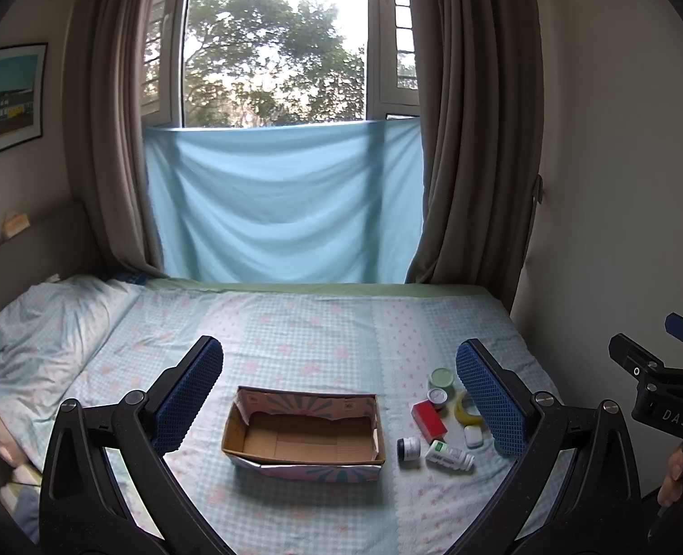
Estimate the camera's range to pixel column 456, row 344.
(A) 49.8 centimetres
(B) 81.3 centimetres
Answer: (B) 81.3 centimetres
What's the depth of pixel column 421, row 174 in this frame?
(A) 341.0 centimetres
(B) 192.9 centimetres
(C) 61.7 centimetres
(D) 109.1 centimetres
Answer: (D) 109.1 centimetres
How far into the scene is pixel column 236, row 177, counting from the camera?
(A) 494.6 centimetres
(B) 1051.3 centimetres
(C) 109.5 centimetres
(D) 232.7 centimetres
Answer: (C) 109.5 centimetres
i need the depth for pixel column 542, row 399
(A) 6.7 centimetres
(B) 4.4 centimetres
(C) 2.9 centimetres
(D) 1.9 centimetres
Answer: (A) 6.7 centimetres
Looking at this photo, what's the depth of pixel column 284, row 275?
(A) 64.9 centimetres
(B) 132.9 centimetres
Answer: (B) 132.9 centimetres
